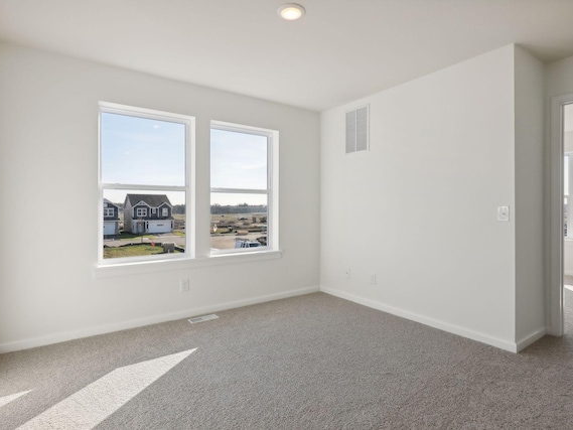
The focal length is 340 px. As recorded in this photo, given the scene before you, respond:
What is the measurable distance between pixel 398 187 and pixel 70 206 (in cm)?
326

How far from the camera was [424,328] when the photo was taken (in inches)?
133

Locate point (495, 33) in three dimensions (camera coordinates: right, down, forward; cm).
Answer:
(162, -140, 263)

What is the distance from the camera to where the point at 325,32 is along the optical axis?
2.63 m

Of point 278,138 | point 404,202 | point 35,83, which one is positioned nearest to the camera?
point 35,83

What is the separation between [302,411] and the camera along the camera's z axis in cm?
205

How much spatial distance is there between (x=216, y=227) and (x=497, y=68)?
320 cm

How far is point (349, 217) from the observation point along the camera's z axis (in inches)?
173

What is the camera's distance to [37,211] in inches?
116

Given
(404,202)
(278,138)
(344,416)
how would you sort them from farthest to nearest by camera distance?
(278,138) > (404,202) > (344,416)

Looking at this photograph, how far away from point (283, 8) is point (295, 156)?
7.85 ft

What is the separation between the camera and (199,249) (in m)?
3.83

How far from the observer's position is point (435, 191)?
3414 millimetres

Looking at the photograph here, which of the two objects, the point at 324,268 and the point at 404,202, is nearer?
the point at 404,202

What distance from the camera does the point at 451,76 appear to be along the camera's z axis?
127 inches

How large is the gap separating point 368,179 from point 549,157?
5.75ft

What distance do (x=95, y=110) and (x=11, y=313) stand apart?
189 centimetres

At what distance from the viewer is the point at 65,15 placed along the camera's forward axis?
243 cm

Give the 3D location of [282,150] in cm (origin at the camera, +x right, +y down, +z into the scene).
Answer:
(-5, -84, 449)

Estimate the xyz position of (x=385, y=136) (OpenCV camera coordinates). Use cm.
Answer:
(113, -90, 391)

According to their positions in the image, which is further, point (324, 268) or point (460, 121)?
point (324, 268)

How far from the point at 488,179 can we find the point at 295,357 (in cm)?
225
